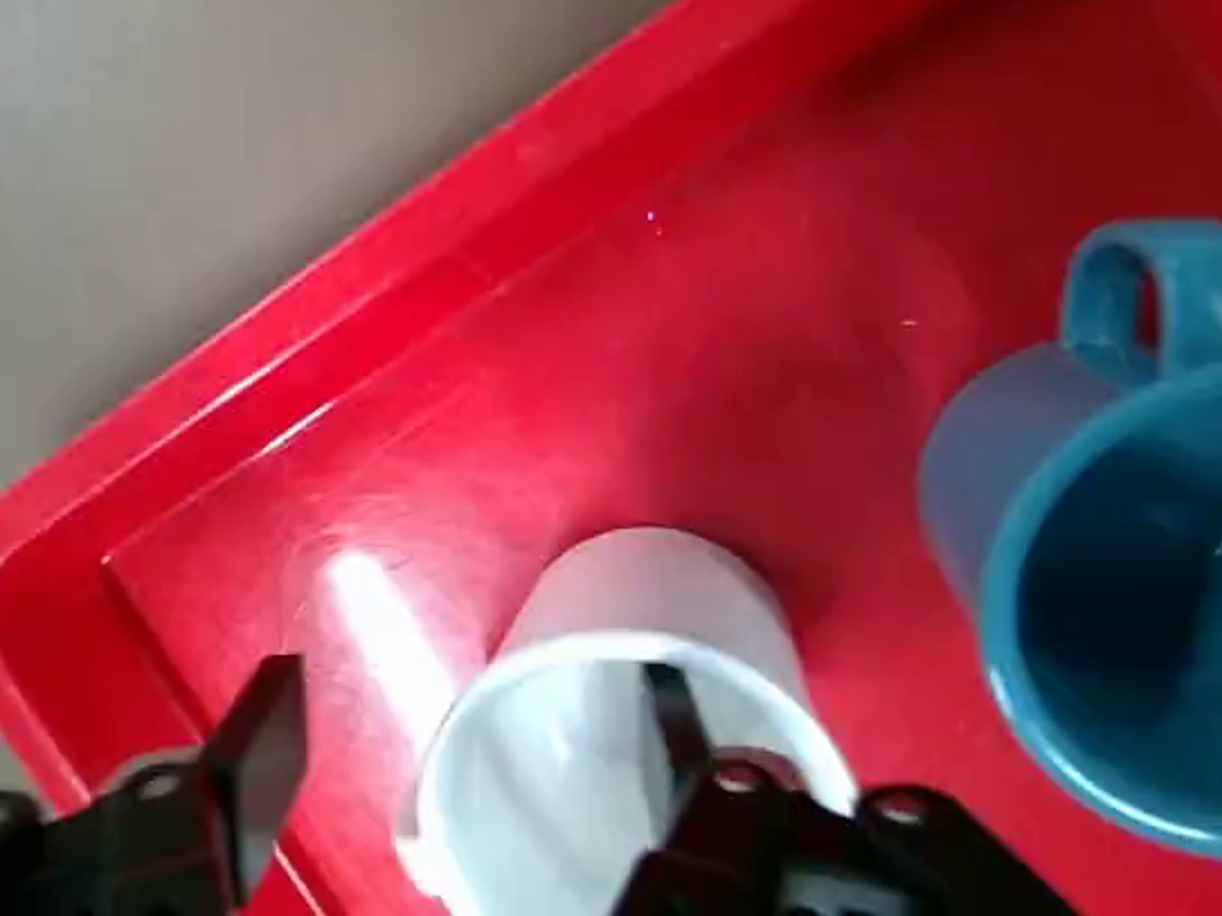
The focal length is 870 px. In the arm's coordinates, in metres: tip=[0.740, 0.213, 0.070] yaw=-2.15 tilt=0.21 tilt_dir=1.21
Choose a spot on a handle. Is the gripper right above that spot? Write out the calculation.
Handle: at (1189, 257)
Spot straight below the gripper: (477, 684)
Gap right in the image ≈ 0.110 m
Gap up in the image ≈ 0.075 m
Image right, in the arm's axes = (cos(yaw), sin(yaw)) = (cos(-2.15), sin(-2.15)) = (-0.547, -0.837)
Image up, in the arm's axes = (-sin(yaw), cos(yaw)) = (0.837, -0.547)
Move = gap right × image right + gap up × image up = 0.110 × (-0.547, -0.837) + 0.075 × (0.837, -0.547) = (0.003, -0.133) m
Goal = tip + move = (0.740, 0.213) + (0.003, -0.133) = (0.743, 0.080) m
Length of the move = √(0.003² + (-0.133)²) = 0.133 m
Lined up (within 0.02 m)? 0.133 ≥ 0.02, so no
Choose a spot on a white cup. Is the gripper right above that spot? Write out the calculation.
White cup: at (525, 815)
Spot straight below the gripper: (477, 684)
Gap right in the image ≈ 0.003 m
Gap up in the image ≈ -0.046 m
Image right, in the arm's axes = (cos(yaw), sin(yaw)) = (cos(-2.15), sin(-2.15)) = (-0.547, -0.837)
Image up, in the arm's axes = (-sin(yaw), cos(yaw)) = (0.837, -0.547)
Move = gap right × image right + gap up × image up = 0.003 × (-0.547, -0.837) + (-0.046) × (0.837, -0.547) = (-0.040, 0.023) m
Goal = tip + move = (0.740, 0.213) + (-0.040, 0.023) = (0.700, 0.236) m
Length of the move = √((-0.040)² + 0.023²) = 0.046 m
Lined up (within 0.02 m)? 0.046 ≥ 0.02, so no
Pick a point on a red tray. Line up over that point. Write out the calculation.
Red tray: at (694, 302)
Spot straight below the gripper: (477, 684)
Gap right in the image ≈ 0.036 m
Gap up in the image ≈ 0.064 m
Image right, in the arm's axes = (cos(yaw), sin(yaw)) = (cos(-2.15), sin(-2.15)) = (-0.547, -0.837)
Image up, in the arm's axes = (-sin(yaw), cos(yaw)) = (0.837, -0.547)
Move = gap right × image right + gap up × image up = 0.036 × (-0.547, -0.837) + 0.064 × (0.837, -0.547) = (0.034, -0.065) m
Goal = tip + move = (0.740, 0.213) + (0.034, -0.065) = (0.774, 0.148) m
Length of the move = √(0.034² + (-0.065)²) = 0.073 m
Lined up before the move (within 0.02 m)? 0.073 ≥ 0.02, so no
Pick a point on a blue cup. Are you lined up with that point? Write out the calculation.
Blue cup: at (1124, 505)
Spot straight below the gripper: (477, 684)
Gap right in the image ≈ 0.125 m
Gap up in the image ≈ 0.022 m
Image right, in the arm's axes = (cos(yaw), sin(yaw)) = (cos(-2.15), sin(-2.15)) = (-0.547, -0.837)
Image up, in the arm's axes = (-sin(yaw), cos(yaw)) = (0.837, -0.547)
Move = gap right × image right + gap up × image up = 0.125 × (-0.547, -0.837) + 0.022 × (0.837, -0.547) = (-0.050, -0.117) m
Goal = tip + move = (0.740, 0.213) + (-0.050, -0.117) = (0.690, 0.096) m
Length of the move = √((-0.050)² + (-0.117)²) = 0.127 m
Lined up (within 0.02 m)? 0.127 ≥ 0.02, so no
